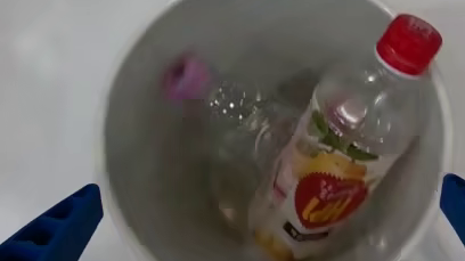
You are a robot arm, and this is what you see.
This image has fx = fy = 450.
If a robot planned a grasp for the red cap @ (405,43) assuming it was the size of the bottle @ (348,132), would it overestimate or underestimate the object's width?

Overestimate

If a short strip of tape had to go all the way around its width, which is it less likely to reach around, the red cap @ (405,43) or the bottle @ (348,132)?

The bottle

With a gradient filter shading the upper part of the frame, which of the bottle @ (348,132) or the red cap @ (405,43) receives heavier shading?

The red cap

Were the bottle @ (348,132) exchanged with an item placed at the very middle of the picture, in which direction, left or right, would the item be carried?

Right

